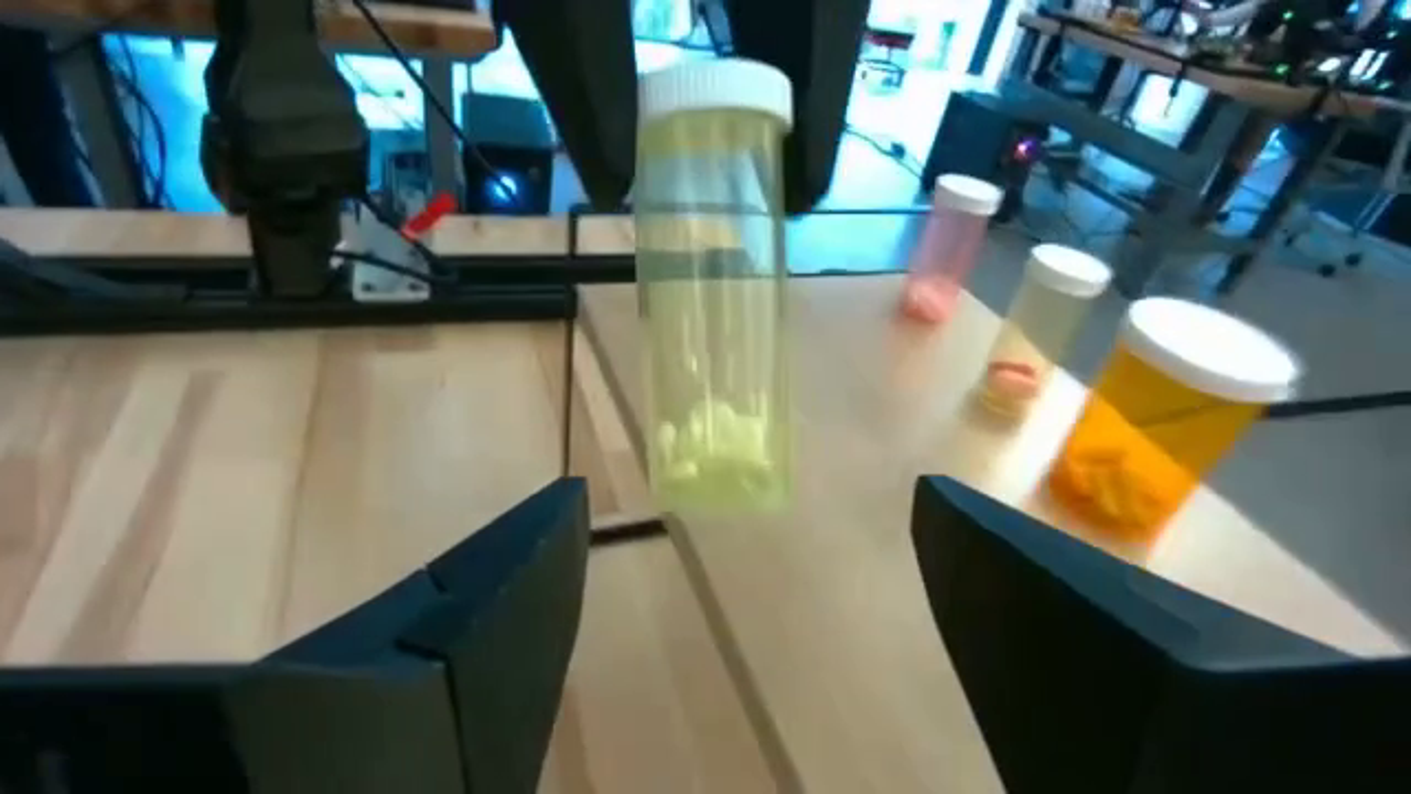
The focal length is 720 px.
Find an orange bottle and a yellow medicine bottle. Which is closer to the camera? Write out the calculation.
Orange bottle: at (1158, 420), depth ≈ 20.7 cm
Yellow medicine bottle: at (711, 331), depth ≈ 9.3 cm
Compare the depths: 9.3 < 20.7
Closer: yellow medicine bottle
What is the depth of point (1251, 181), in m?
2.927
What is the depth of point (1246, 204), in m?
2.947
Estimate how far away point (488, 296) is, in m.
0.521
